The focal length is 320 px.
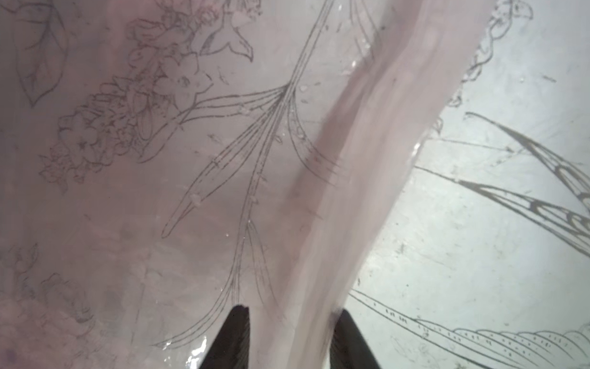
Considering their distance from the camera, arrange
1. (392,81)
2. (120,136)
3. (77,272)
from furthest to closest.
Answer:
(77,272) > (120,136) > (392,81)

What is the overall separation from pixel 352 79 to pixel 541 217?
0.269 feet

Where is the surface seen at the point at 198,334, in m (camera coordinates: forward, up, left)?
(0.158, -0.064, 0.045)

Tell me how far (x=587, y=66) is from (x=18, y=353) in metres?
0.281

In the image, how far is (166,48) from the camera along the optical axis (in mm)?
117

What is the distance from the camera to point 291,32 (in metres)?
0.109

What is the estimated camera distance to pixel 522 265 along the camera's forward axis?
124mm

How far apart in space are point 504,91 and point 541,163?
0.028 meters

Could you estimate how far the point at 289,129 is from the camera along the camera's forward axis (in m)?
0.120

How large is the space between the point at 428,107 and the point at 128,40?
0.375 feet

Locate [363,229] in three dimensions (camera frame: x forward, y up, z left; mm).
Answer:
(129, -15, -27)

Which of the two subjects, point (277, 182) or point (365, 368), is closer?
point (365, 368)

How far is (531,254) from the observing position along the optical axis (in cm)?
12.2

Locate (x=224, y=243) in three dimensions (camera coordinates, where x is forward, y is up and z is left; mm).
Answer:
(140, -22, 30)

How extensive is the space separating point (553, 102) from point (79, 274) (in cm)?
20.6

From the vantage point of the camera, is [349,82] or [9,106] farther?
[9,106]

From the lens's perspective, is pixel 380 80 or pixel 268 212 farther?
pixel 268 212

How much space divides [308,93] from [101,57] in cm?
8.3

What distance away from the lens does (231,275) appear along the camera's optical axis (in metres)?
0.145

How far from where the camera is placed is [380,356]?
14.7cm

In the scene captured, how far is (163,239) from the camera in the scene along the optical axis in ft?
0.474

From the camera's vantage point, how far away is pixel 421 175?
119 millimetres

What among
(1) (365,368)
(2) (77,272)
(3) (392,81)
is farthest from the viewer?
(2) (77,272)
